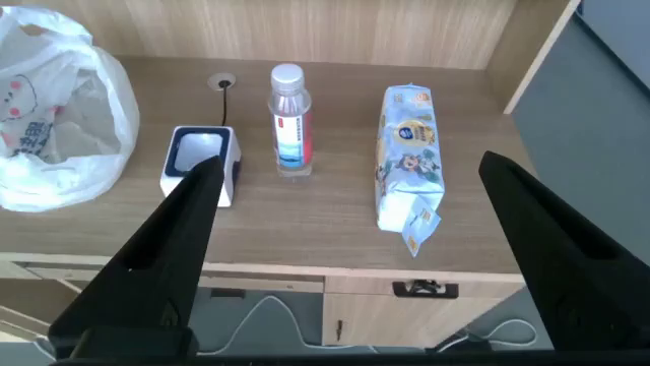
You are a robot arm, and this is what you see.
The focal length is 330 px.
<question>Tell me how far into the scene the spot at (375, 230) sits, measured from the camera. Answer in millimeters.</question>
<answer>529 millimeters</answer>
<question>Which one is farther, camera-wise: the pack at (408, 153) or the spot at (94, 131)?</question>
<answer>The spot at (94, 131)</answer>
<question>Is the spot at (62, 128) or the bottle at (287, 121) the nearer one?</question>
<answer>The bottle at (287, 121)</answer>
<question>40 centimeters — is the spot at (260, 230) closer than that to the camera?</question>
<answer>No</answer>
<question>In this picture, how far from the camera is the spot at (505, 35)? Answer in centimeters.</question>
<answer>67.5 centimeters</answer>
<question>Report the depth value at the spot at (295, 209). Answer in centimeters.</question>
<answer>54.0 centimeters</answer>
